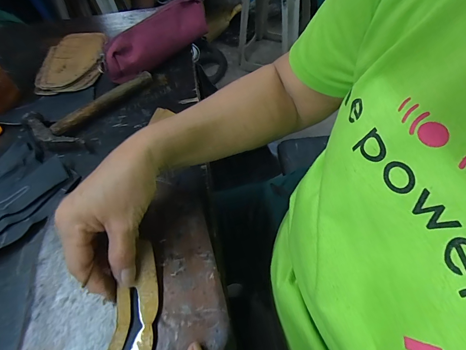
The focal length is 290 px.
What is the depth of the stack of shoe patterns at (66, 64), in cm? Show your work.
Edges: (37, 72), (103, 72)
Actual size: about 11.9 cm
Apparent size = 103 - 37 = 66 px
Distance = focal length * actual size / apparent size = 290 * 11.9 / 66 = 52.3 cm
